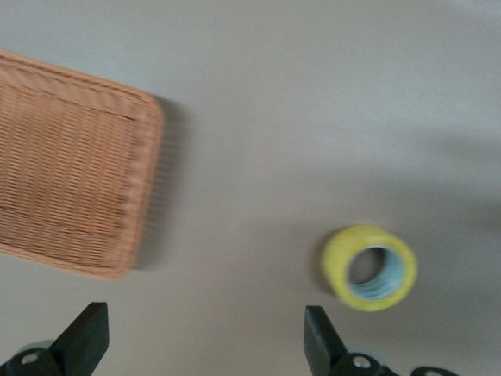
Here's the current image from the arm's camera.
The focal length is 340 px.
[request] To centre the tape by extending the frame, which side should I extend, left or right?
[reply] right
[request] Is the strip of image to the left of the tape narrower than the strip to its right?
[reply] no
